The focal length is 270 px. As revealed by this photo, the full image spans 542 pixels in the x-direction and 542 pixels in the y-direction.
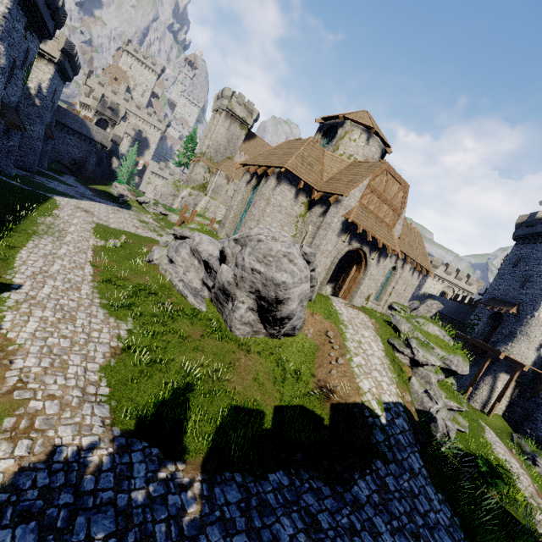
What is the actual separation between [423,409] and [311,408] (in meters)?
6.60

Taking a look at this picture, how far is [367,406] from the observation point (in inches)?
415

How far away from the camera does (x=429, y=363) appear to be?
14648mm

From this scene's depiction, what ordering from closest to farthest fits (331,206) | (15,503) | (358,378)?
(15,503) < (358,378) < (331,206)

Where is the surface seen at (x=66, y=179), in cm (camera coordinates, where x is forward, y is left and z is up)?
(4381, 3306, 1486)

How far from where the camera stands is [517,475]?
14680 mm

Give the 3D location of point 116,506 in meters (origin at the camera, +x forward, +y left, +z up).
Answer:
(5.23, 2.98, -4.54)

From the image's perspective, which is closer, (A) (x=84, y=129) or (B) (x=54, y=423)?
(B) (x=54, y=423)

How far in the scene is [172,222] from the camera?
148ft

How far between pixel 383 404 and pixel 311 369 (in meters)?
3.15

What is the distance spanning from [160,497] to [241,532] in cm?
188

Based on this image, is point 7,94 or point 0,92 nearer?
point 0,92

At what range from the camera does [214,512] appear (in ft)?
19.4

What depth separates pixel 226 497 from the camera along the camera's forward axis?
250 inches

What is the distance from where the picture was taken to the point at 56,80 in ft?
120

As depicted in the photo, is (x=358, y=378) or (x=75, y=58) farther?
(x=75, y=58)

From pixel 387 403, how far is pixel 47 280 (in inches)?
601

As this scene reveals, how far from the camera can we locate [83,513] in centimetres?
489

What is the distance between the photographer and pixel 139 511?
210 inches

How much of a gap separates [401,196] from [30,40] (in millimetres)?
34046

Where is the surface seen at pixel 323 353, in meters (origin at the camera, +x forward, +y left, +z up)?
(12.79, -2.50, -3.90)

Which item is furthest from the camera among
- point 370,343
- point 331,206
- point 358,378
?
point 331,206

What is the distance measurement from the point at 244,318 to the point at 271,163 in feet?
34.8
